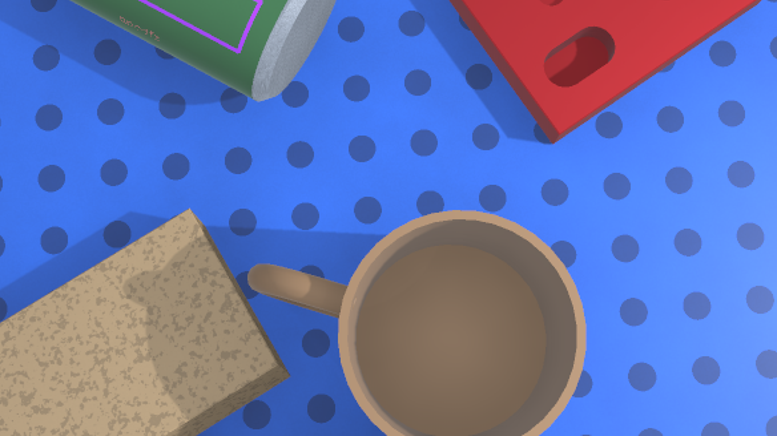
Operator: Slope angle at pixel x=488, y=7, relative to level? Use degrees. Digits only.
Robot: 0
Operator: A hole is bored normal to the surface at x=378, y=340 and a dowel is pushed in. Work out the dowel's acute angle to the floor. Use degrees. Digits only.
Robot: 90
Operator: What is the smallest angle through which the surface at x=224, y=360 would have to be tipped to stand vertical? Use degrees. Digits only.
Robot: 77
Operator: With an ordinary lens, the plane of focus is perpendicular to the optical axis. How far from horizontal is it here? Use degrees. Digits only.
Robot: 7
